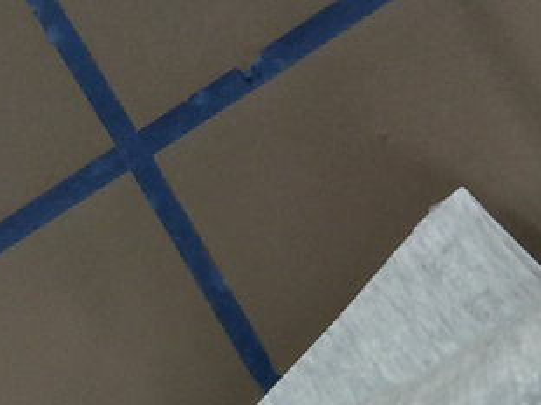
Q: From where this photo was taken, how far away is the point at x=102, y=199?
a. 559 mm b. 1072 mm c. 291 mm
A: c
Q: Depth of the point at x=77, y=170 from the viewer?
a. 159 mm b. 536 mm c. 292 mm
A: c
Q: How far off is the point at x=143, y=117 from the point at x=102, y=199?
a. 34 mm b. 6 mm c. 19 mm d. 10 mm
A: a
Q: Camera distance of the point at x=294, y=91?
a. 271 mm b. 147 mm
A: a
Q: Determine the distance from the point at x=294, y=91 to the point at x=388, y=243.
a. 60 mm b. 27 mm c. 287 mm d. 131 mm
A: a
